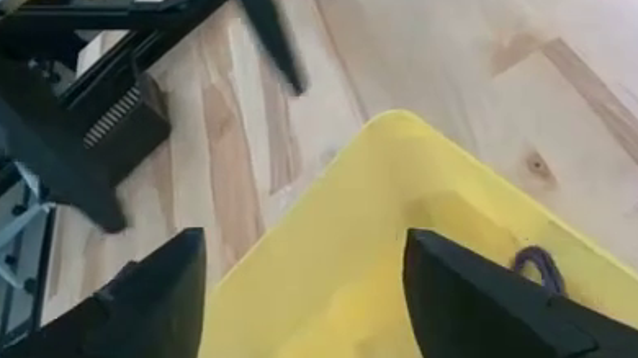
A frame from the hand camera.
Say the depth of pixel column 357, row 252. approx. 314 mm
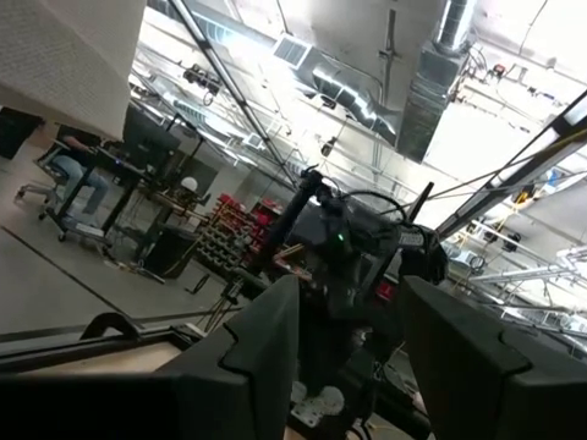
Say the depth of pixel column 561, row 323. approx. 4532 mm
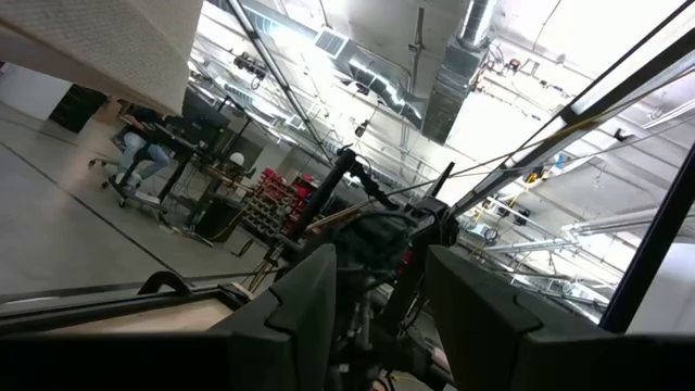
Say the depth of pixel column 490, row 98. approx. 3451 mm
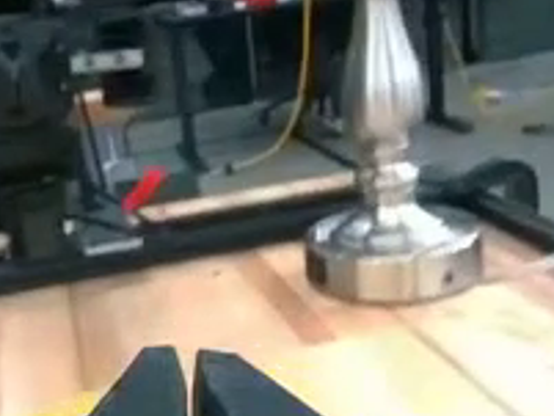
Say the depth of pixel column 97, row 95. approx. 619 mm
